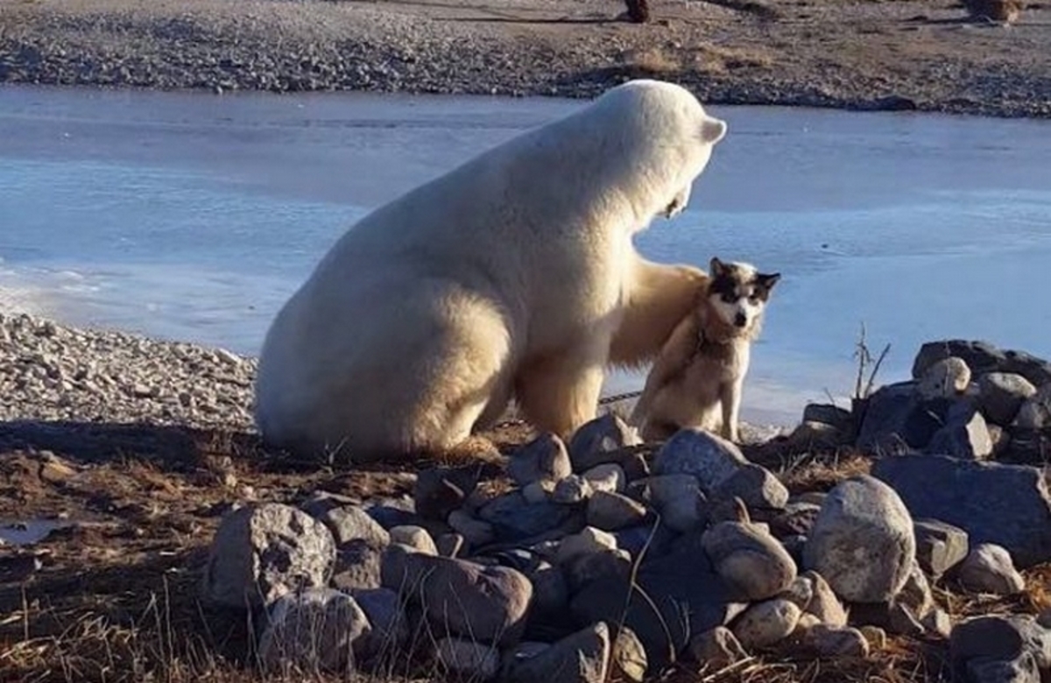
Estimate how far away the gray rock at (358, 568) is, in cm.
508.2
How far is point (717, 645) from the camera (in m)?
4.891
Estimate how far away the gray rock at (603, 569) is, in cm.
512.9
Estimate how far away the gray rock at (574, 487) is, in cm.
568.4
